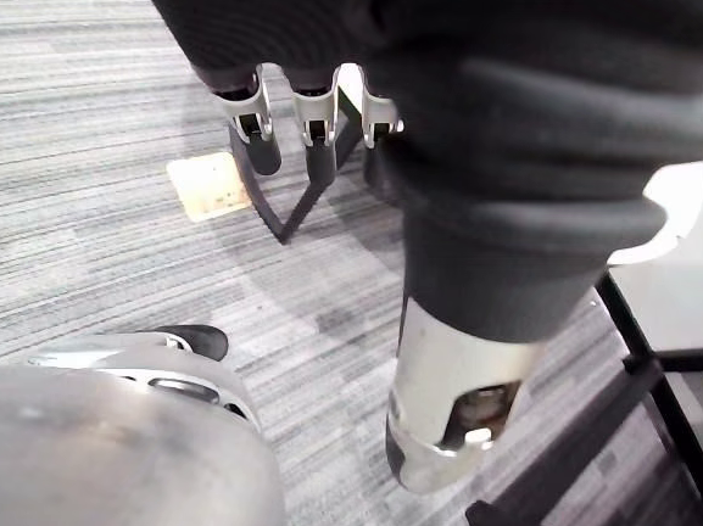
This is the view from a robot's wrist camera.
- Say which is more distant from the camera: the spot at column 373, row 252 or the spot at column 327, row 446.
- the spot at column 373, row 252
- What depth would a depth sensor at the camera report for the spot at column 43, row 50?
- approximately 23.4 inches
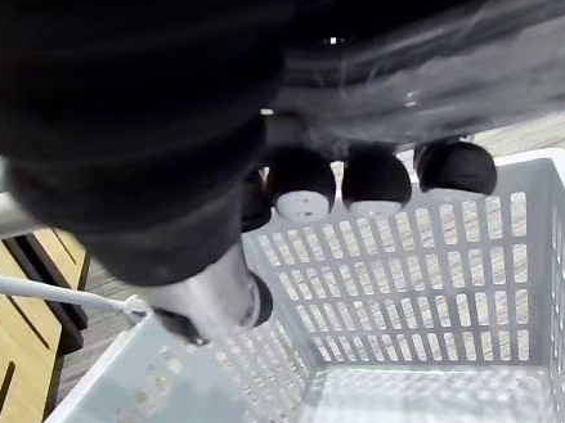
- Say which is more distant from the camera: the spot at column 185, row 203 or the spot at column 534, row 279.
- the spot at column 534, row 279
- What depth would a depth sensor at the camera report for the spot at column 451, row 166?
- approximately 4.2 inches
